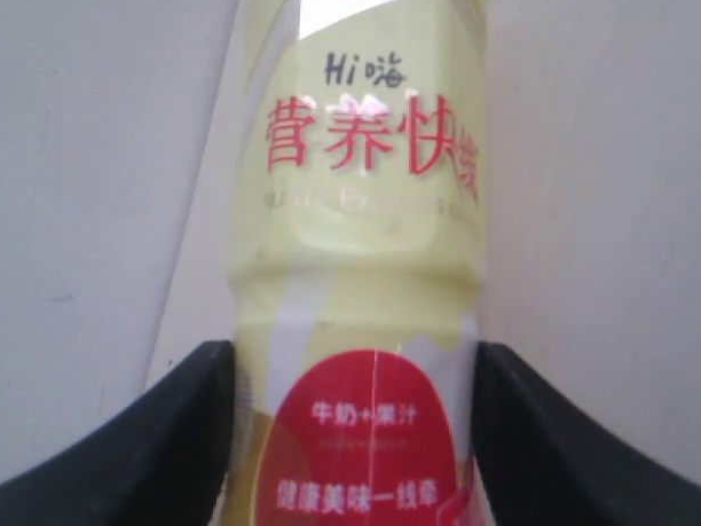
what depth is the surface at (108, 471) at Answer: 7.2 cm
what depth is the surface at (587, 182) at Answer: 14.3 cm
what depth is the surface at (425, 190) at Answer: 9.9 cm
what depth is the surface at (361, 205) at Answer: 9.8 cm
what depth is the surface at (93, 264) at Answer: 22.4 cm
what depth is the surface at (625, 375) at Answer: 13.8 cm
